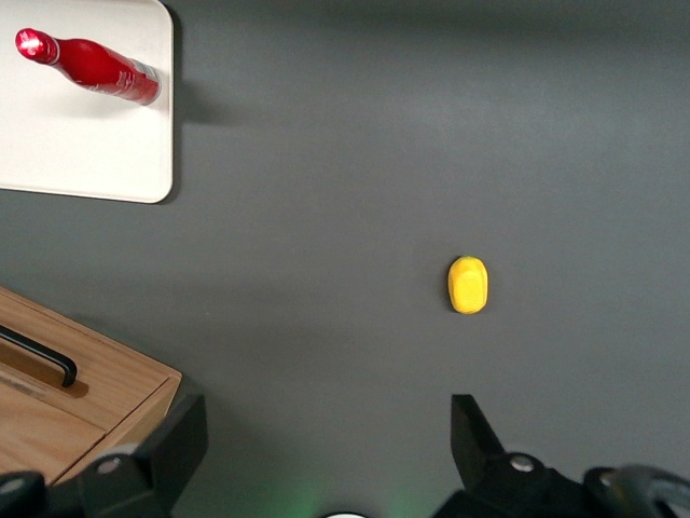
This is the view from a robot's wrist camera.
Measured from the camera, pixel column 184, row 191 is 23.1 inches away.
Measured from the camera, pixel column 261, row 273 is 23.9 inches away.
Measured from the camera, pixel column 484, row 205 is 22.4 inches away.
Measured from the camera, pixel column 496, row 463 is 3.9 inches away.
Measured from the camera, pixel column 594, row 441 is 24.9 inches away.
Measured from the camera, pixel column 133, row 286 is 24.5 inches away.
